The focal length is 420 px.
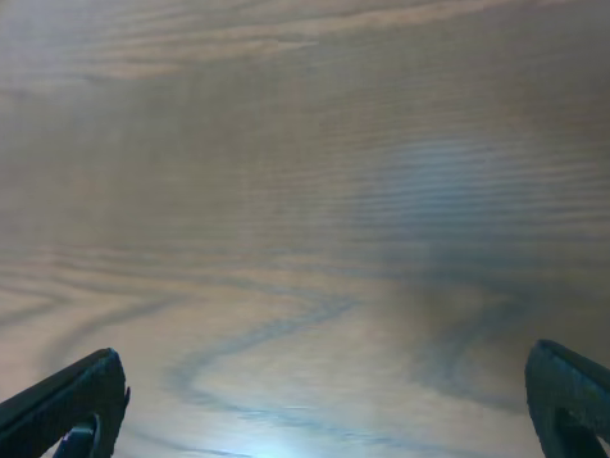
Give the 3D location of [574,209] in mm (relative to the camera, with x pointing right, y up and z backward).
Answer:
(132, 9, -199)

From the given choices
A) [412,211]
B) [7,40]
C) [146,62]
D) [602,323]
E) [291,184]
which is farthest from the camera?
[7,40]

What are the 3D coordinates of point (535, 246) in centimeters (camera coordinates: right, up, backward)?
(11.2, -0.9, -19.9)

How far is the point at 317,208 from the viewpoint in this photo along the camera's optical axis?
24.4 centimetres

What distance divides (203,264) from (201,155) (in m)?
0.078

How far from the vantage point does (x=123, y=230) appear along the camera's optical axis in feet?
0.935

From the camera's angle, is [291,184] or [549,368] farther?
[291,184]

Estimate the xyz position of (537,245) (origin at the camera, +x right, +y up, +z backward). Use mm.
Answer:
(114, -8, -199)

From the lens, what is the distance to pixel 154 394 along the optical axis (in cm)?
23.8

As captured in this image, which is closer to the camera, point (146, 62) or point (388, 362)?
point (388, 362)

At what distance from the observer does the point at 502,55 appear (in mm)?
238

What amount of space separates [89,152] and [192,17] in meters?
0.136

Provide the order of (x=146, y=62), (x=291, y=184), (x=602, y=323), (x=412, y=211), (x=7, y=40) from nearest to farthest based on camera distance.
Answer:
(x=602, y=323), (x=412, y=211), (x=291, y=184), (x=146, y=62), (x=7, y=40)

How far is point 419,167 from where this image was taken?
232 millimetres

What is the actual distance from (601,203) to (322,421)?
17.3 cm

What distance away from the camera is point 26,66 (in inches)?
15.22

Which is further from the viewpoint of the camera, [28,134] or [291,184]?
[28,134]

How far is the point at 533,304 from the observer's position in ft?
0.628

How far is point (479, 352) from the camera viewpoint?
0.192 m

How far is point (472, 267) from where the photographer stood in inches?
8.09

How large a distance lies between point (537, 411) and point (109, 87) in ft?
1.184

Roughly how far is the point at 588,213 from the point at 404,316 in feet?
0.335

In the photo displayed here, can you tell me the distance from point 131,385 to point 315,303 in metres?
0.120
